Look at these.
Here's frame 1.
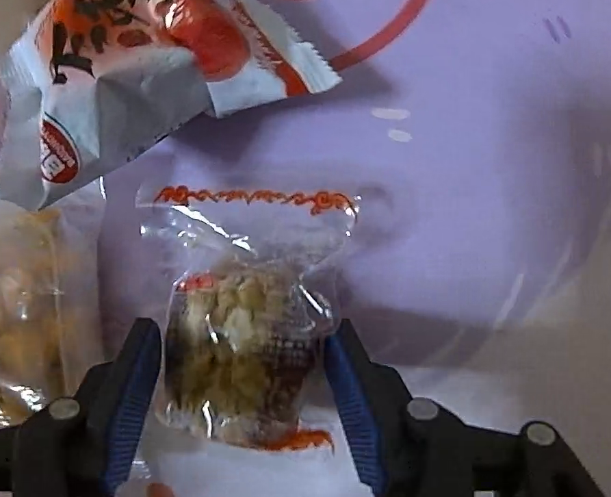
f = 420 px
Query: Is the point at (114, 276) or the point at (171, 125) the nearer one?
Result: the point at (171, 125)
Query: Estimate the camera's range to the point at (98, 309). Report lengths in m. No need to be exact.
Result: approximately 0.14 m
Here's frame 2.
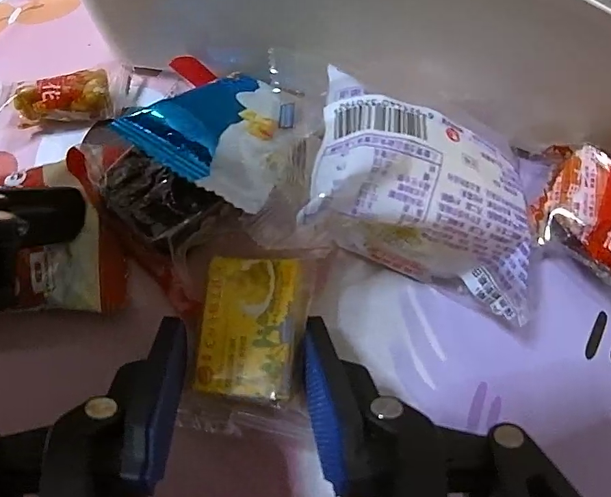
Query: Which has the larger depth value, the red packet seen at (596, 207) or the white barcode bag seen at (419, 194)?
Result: the red packet
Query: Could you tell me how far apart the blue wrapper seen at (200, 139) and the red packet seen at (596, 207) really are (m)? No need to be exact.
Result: approximately 0.14 m
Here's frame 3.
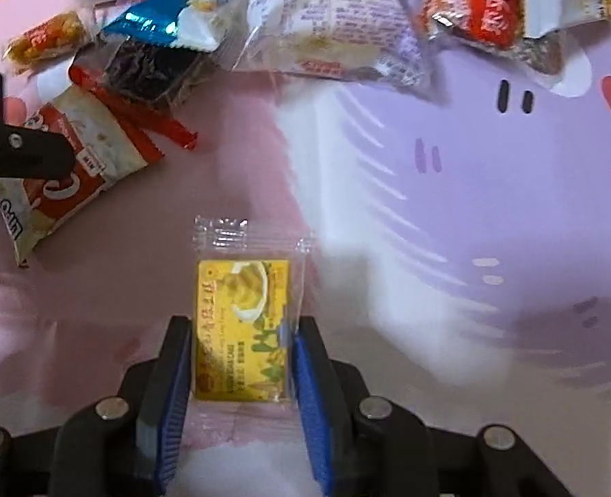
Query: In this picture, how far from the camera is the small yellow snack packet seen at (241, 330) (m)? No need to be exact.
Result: approximately 0.11 m
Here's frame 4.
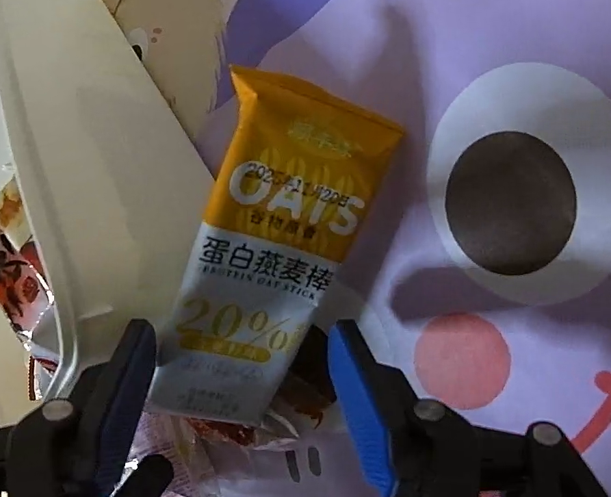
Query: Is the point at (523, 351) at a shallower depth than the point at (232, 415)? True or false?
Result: true
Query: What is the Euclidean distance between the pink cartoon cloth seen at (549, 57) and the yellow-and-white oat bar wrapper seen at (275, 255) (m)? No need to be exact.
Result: approximately 0.10 m
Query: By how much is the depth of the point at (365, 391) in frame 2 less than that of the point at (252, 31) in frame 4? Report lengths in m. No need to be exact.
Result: 0.06 m
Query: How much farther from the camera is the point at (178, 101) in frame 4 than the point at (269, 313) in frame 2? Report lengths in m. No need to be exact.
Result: 0.07 m
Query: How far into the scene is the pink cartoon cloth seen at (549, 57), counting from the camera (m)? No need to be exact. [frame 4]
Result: approximately 0.09 m
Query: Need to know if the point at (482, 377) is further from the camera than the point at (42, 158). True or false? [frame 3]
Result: true
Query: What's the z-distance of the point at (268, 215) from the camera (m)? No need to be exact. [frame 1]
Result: approximately 0.14 m
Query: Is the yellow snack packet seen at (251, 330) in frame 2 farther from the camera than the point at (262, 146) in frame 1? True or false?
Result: false
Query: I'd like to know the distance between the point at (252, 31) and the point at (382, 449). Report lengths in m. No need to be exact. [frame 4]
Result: approximately 0.15 m
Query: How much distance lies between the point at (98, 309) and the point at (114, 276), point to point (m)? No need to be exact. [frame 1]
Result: approximately 0.02 m
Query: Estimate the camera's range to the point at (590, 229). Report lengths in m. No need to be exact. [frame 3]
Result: approximately 0.18 m
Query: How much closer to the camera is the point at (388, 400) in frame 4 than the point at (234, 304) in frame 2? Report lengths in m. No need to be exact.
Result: 0.03 m
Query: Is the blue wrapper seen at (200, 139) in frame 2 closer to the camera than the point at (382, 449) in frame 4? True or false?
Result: false
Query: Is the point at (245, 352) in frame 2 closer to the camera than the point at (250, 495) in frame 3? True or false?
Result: true
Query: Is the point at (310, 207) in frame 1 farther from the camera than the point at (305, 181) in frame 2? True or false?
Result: true
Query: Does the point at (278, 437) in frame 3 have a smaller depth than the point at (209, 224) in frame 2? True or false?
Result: false
